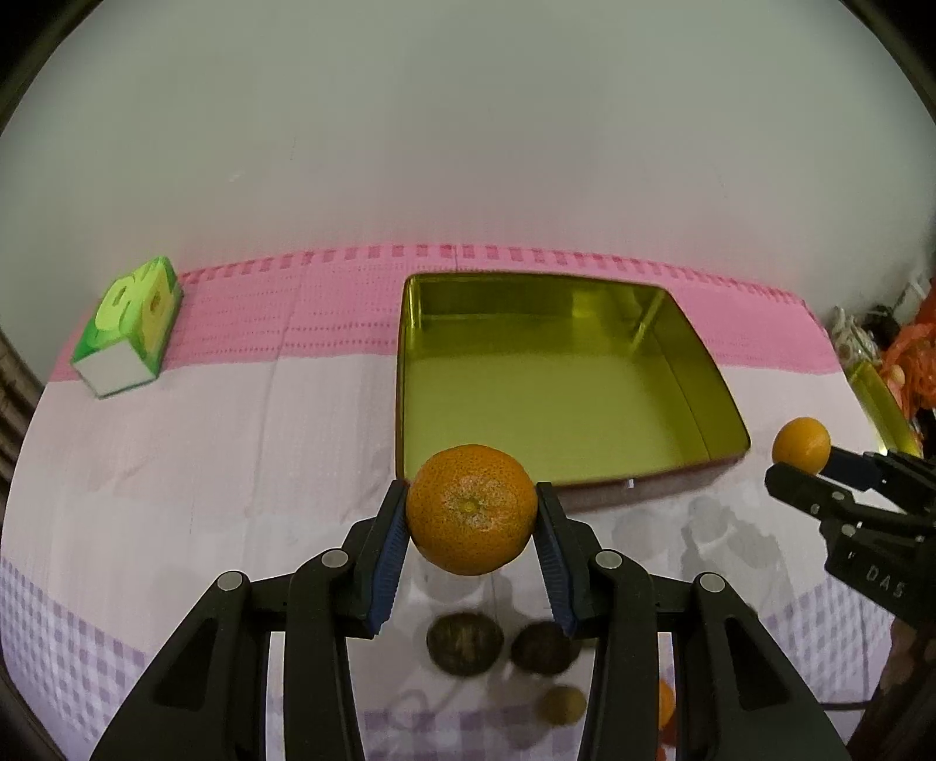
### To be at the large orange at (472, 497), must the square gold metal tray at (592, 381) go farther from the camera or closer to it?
closer

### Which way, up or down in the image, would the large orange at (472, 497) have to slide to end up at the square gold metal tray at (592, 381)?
up

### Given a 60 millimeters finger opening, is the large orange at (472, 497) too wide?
Nope

